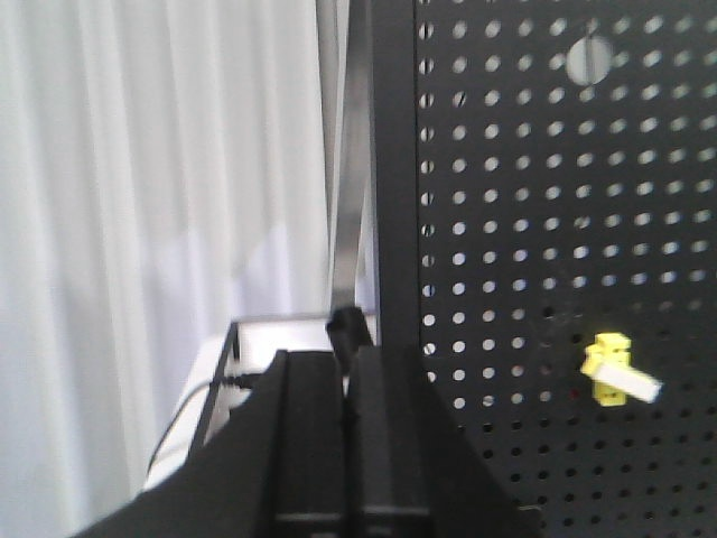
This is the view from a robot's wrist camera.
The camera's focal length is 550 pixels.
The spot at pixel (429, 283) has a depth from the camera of 0.280 metres.
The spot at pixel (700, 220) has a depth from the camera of 0.287 metres.
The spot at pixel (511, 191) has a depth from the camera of 0.276 metres.
